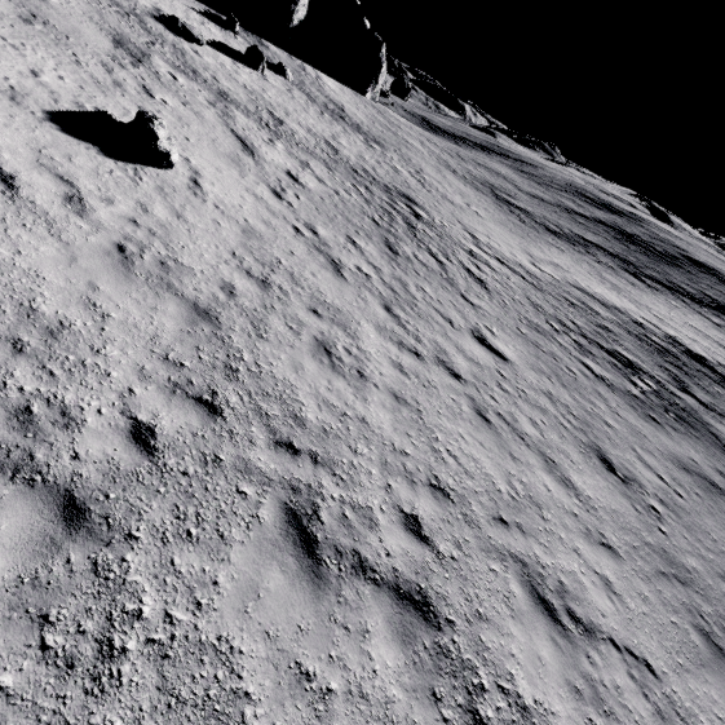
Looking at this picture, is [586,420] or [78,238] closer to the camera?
[78,238]

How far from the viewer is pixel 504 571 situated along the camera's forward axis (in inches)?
261

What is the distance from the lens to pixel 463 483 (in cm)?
774

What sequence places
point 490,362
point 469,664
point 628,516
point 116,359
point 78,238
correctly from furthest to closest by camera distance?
point 490,362, point 628,516, point 78,238, point 116,359, point 469,664

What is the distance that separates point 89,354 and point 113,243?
295 centimetres

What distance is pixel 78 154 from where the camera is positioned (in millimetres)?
9134

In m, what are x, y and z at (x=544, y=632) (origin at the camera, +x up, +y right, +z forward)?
(-4.03, 2.72, 6.12)

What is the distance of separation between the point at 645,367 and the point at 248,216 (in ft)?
60.4

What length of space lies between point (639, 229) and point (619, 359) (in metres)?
49.4

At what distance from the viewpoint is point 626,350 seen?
19904 millimetres

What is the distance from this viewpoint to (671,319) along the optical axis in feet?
95.8

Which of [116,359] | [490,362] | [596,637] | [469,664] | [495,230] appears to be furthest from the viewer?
[495,230]

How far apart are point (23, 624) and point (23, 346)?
3348mm

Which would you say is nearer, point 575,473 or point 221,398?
point 221,398

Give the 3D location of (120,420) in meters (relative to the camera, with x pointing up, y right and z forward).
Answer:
(-0.75, -3.10, 5.29)

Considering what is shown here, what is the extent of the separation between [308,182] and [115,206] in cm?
947

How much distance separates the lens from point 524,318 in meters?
17.1

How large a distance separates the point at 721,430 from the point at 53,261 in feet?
73.6

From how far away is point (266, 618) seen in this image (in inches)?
177

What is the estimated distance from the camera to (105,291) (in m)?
6.71

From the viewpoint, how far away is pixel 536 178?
66687 millimetres

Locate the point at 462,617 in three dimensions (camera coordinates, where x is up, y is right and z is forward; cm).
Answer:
(-352, 137, 568)

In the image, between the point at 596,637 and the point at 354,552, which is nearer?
the point at 354,552
